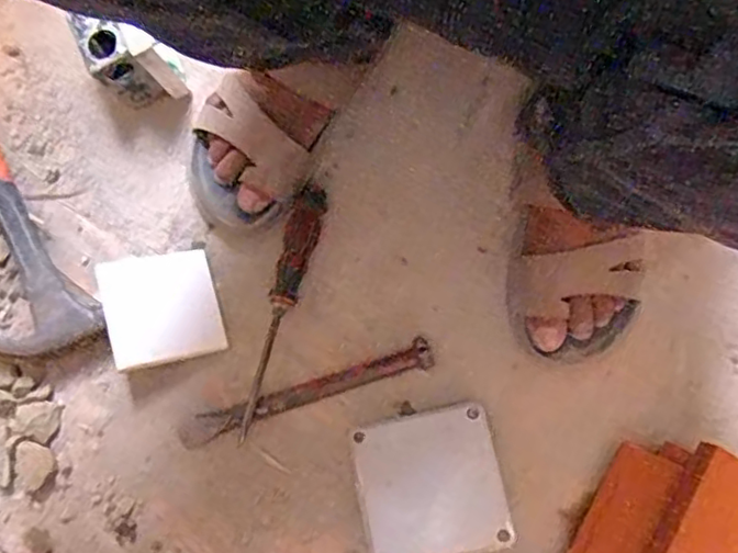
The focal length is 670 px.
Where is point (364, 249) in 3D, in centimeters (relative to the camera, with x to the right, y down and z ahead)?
(-0.4, -2.3, 57.7)

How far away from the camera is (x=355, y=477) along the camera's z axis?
51.3 cm

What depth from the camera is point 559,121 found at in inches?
15.62

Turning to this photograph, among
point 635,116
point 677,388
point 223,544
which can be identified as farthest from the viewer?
point 677,388

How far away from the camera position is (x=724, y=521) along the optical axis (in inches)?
18.42

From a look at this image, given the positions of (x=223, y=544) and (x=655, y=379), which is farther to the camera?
(x=655, y=379)

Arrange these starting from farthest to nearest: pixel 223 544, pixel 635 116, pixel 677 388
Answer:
pixel 677 388 → pixel 223 544 → pixel 635 116

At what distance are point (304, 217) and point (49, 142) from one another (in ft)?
0.772

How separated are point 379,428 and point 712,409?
274 millimetres

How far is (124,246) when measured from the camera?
558 mm

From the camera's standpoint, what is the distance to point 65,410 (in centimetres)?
51.8

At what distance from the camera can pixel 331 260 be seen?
568 mm

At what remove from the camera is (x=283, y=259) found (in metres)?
0.546

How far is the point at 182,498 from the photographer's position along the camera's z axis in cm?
50.7

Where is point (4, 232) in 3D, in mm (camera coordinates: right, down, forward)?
(-293, -36, 535)

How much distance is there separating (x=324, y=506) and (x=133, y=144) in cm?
34.3

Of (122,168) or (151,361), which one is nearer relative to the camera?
(151,361)

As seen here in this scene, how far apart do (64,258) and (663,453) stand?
0.496 meters

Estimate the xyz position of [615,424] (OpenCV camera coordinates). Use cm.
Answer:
(19.9, 11.9, 55.0)

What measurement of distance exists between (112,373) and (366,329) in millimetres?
206

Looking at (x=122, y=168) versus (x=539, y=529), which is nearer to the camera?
(x=539, y=529)

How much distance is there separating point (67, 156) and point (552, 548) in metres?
0.508

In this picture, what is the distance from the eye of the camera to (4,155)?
56.2cm
